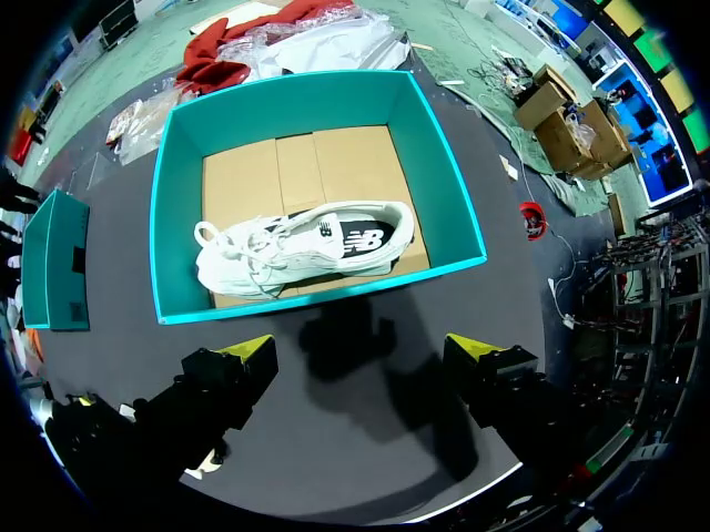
Give me the direct distance from the white shoe near (301,247) to the spot at (520,264). (Unit: centimetres)
About 43.6 cm
Which is the more distant of the white shoe near (301,247) and the spot at (514,208)?
The spot at (514,208)
Camera-to-spot at (384,126) range? (Unit: centimetres)
About 39.9 cm
Guess how far the spot at (173,142) is from the lens. (Unit: centimetres)
About 22.6 cm
Camera-wise, the spot at (506,155) or the spot at (520,264), which is closer?
The spot at (520,264)
At what distance from the camera does the spot at (286,169) appear? (Unit: centimetres)
About 35.7 cm
Tell me the distance from the camera to the spot at (521,317). (Unit: centimetres)
About 39.0 cm
